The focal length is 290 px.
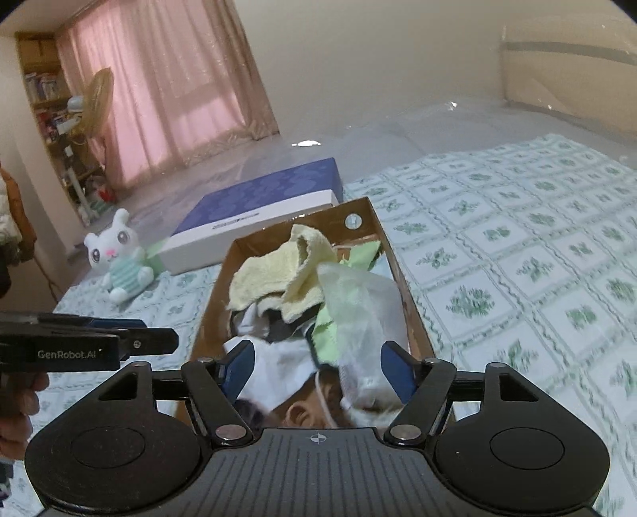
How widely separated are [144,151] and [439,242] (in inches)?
84.33

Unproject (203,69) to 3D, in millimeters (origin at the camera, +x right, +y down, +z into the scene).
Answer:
(-738, -1354, 1503)

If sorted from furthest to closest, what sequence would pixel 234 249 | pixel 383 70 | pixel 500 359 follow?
pixel 383 70 > pixel 234 249 > pixel 500 359

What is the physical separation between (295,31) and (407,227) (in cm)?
110.6

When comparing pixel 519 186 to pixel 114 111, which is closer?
pixel 519 186

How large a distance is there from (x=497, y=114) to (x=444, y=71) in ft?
1.350

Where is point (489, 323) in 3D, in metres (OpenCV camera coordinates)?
(0.173, 0.047, 0.259)

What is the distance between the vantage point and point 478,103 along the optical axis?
100.9cm

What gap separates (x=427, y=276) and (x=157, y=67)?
214.9cm

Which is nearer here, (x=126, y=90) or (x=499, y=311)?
(x=499, y=311)

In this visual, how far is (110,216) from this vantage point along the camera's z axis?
1.459 m

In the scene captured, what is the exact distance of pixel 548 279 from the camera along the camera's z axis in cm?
26.4

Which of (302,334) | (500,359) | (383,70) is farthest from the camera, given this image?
(383,70)

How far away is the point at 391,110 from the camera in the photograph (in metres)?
1.168

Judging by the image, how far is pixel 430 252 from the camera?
1.217 ft

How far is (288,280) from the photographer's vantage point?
32.4cm

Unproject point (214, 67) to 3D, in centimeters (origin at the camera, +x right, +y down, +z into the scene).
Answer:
(-66.2, -136.0, 150.9)

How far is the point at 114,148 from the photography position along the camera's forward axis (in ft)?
5.494

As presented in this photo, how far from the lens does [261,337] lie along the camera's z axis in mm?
291

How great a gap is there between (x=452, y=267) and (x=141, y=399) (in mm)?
348

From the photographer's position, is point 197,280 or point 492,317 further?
point 197,280

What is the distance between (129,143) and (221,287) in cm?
206.2

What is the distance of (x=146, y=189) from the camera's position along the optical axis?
168.7 cm
